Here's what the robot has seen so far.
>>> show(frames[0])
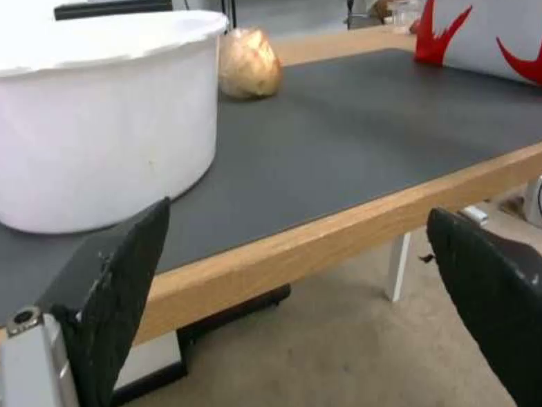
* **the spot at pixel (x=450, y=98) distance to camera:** 450 millimetres
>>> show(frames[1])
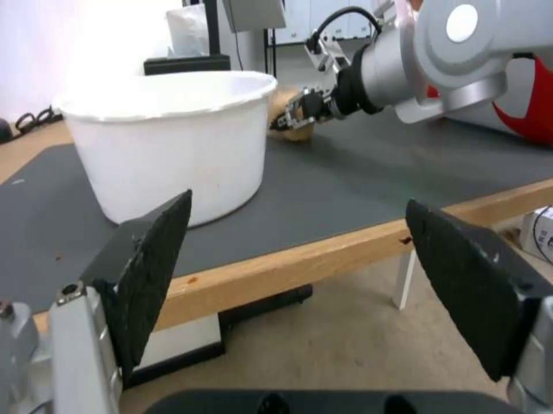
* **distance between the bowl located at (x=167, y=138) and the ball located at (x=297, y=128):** 269 millimetres
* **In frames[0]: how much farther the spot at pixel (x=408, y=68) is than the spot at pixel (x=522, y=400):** 487 millimetres
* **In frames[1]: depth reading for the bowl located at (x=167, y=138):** 249 millimetres
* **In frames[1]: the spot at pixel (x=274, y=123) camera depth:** 488 millimetres
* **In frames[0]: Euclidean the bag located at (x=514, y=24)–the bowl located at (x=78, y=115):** 509 millimetres
